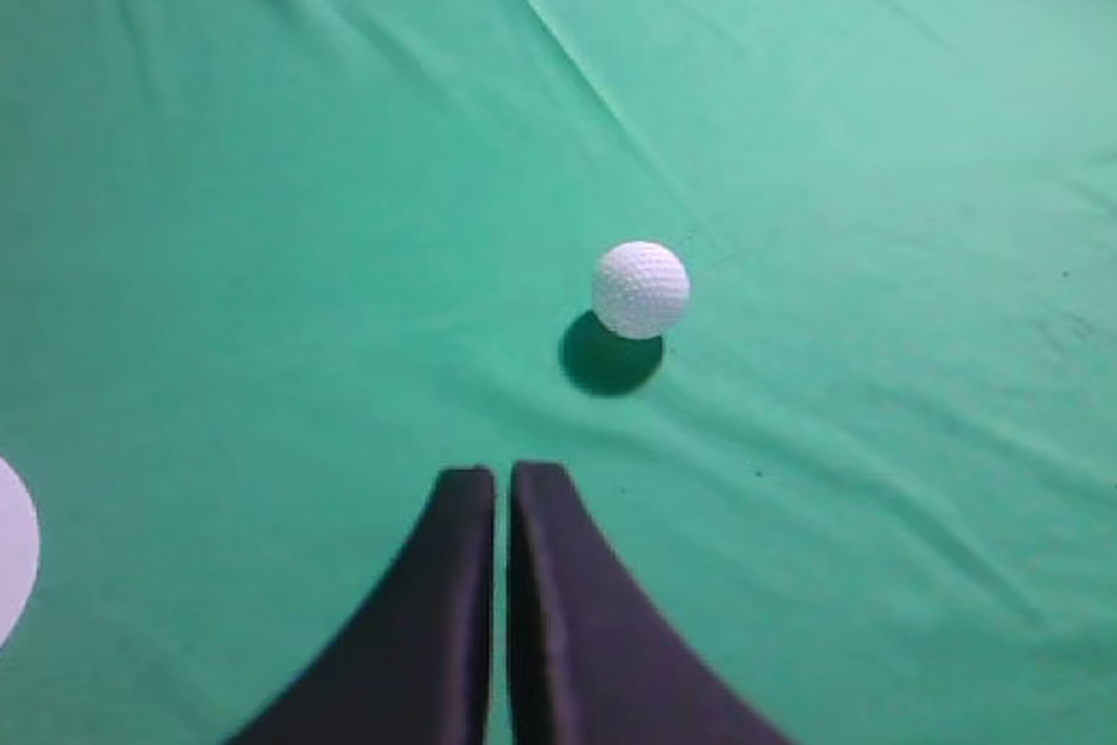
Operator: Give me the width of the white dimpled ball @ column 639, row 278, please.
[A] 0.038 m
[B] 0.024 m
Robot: [A]
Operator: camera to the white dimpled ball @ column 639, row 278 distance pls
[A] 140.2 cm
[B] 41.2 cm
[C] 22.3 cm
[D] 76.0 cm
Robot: [B]
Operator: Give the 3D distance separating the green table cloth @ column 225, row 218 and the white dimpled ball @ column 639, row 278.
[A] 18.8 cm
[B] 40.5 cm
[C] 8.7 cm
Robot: [A]
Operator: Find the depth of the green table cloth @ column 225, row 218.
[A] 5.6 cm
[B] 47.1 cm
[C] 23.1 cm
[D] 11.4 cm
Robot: [B]
